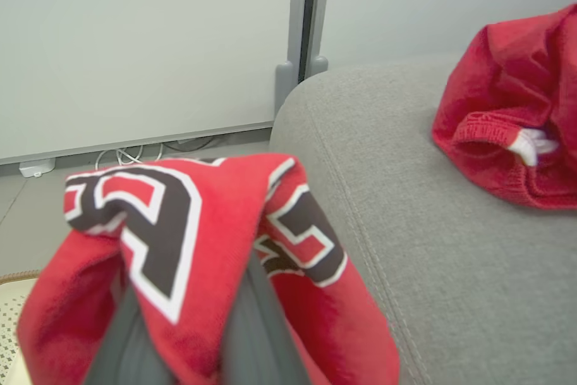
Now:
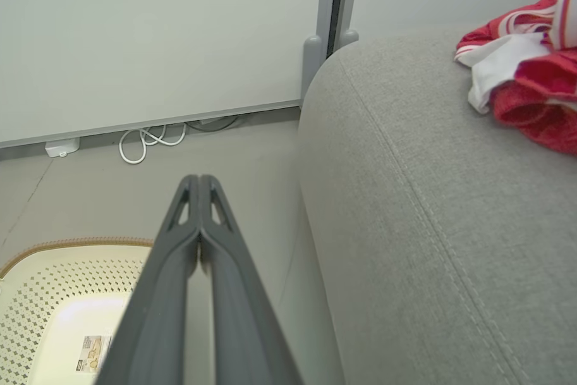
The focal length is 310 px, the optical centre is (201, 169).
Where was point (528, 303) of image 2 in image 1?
[461, 358]
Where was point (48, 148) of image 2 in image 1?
[23, 168]
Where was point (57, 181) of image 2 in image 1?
[31, 202]
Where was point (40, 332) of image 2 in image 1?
[7, 365]
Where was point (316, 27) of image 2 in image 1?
[287, 53]
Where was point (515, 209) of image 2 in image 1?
[454, 259]
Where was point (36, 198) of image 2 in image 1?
[9, 221]
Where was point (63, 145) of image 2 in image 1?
[38, 165]
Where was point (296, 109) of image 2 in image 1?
[271, 128]
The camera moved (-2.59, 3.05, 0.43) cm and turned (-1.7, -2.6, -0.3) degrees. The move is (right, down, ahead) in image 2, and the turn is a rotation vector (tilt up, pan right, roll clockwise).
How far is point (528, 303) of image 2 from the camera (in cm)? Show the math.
Match in image 1: (461, 358)
Lens distortion: too large to triangulate
Estimated depth ≈ 16.2 cm
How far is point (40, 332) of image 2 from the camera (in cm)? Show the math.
Match in image 1: (7, 365)
Lens distortion: too large to triangulate
Estimated depth ≈ 52.1 cm
